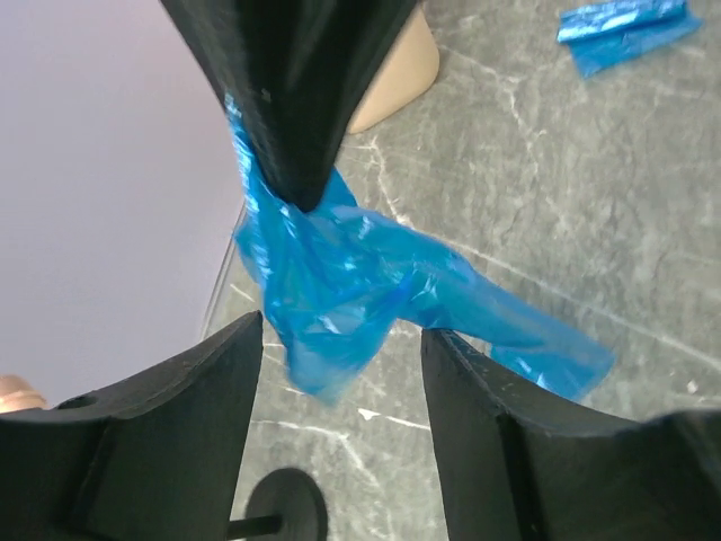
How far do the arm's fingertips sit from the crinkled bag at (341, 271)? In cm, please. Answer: Around 2.5 centimeters.
